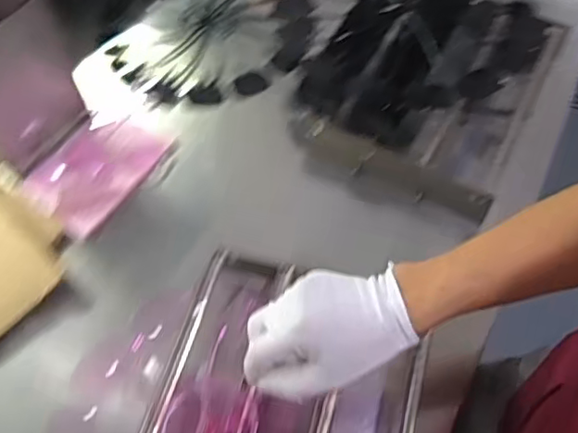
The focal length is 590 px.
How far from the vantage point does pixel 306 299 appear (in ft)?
1.508

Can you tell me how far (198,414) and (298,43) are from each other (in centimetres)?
54.9

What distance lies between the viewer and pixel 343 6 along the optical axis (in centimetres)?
77.5

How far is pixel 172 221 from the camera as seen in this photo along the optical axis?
3.110ft

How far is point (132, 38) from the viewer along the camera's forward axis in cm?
93.1

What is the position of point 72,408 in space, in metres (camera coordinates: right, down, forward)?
(-0.236, 0.210, 0.647)

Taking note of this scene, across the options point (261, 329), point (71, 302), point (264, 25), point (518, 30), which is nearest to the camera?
point (261, 329)

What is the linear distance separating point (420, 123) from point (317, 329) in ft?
1.184

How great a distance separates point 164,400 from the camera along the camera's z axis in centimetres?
54.7

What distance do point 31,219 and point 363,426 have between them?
0.460 m

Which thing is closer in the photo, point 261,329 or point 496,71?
point 261,329

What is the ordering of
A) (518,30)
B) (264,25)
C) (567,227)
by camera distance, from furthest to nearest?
1. (264,25)
2. (518,30)
3. (567,227)

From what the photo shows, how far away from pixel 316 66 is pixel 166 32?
322 mm

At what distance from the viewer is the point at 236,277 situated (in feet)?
2.208

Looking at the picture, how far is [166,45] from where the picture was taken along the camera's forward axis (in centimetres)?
92.2

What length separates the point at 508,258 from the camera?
0.439 m

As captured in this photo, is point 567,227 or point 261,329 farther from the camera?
point 261,329

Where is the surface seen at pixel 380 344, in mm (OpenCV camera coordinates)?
(69, 97, 448)

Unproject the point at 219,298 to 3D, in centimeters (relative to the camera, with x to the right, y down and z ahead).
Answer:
(-7.8, 9.1, 65.8)

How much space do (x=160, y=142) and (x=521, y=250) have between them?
520mm

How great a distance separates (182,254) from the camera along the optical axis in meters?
0.952

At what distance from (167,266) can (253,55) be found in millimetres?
353

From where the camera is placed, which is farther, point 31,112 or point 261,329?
point 31,112
